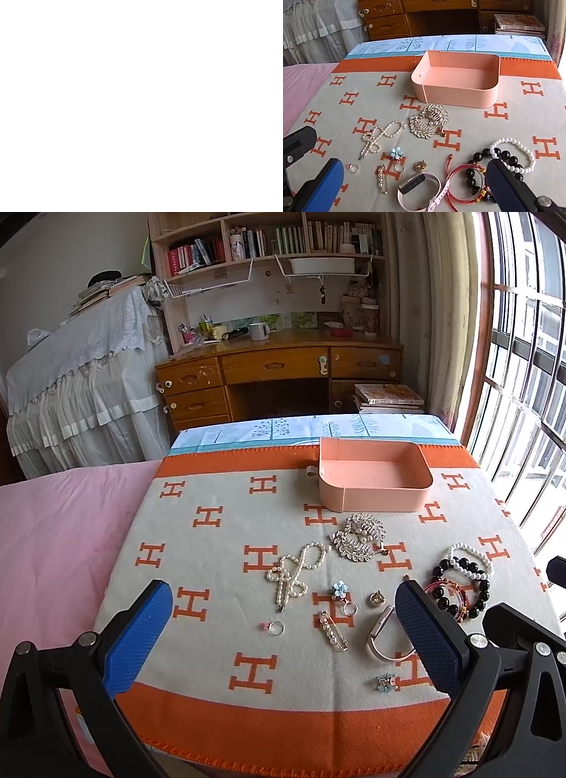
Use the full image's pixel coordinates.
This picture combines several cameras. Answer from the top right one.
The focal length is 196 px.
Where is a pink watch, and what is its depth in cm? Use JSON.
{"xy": [418, 189], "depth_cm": 27.7}
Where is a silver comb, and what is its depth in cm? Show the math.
Position in the image: (428, 123)
Endpoints: (409, 121), (447, 121)
Apparent size = 447 - 409 = 38 px
Physical size: about 7.4 cm
Distance from the camera = focal length * physical size / apparent size = 196 * 7.4 / 38 = 38.2 cm
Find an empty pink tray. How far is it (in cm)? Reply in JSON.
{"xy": [459, 96], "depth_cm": 36.2}
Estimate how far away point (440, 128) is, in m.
0.351
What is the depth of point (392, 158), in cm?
32.5
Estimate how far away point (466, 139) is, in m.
0.322
